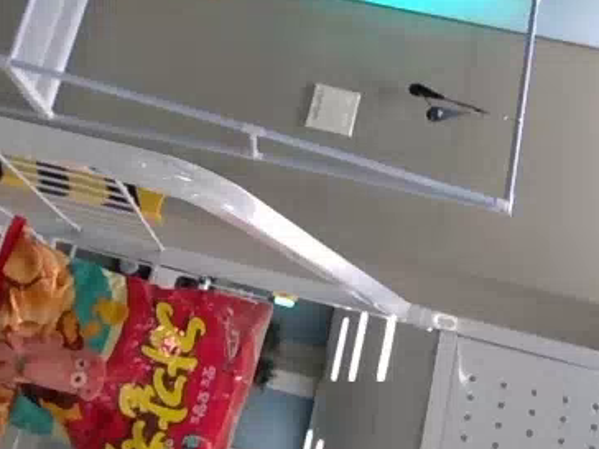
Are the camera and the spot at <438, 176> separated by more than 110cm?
yes
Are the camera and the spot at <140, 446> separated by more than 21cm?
yes
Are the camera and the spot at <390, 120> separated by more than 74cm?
yes
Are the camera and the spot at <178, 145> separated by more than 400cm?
no
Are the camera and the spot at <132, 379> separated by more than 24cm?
yes
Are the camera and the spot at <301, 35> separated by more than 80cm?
yes
